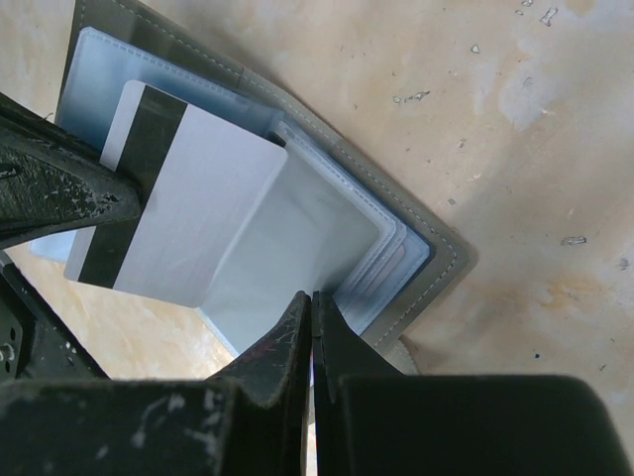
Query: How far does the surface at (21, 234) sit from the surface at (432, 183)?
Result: Roughly 12.9 centimeters.
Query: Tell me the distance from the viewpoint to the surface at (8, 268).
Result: Close to 30.6 centimeters.
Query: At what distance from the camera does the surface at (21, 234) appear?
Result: Around 13.3 centimeters.
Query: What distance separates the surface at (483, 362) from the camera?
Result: It's about 13.6 centimeters away.
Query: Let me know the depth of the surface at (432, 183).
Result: It's roughly 13.3 centimeters from the lens.
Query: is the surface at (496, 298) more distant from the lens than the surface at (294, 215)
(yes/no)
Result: no
